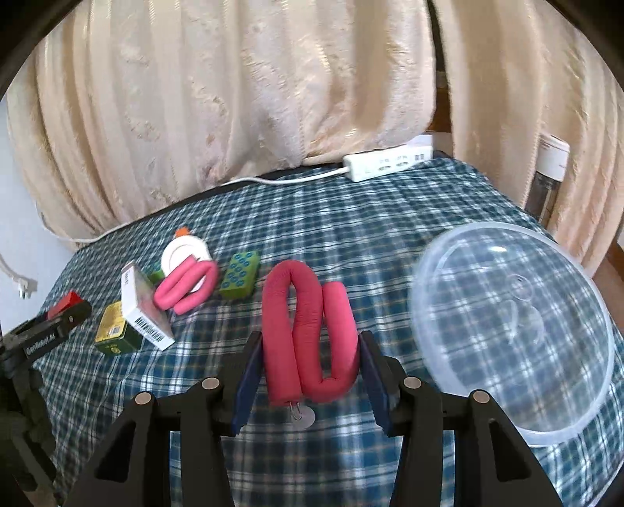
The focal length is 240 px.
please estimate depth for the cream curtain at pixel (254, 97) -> Somewhere near 31.6 centimeters.
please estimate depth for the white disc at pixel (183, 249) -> Somewhere near 25.6 centimeters.
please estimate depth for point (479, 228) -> Somewhere near 21.1 centimeters.
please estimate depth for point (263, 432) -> Somewhere near 14.5 centimeters.
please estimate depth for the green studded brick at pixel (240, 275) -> Somewhere near 25.1 centimeters.
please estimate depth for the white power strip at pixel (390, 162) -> Somewhere near 39.4 centimeters.
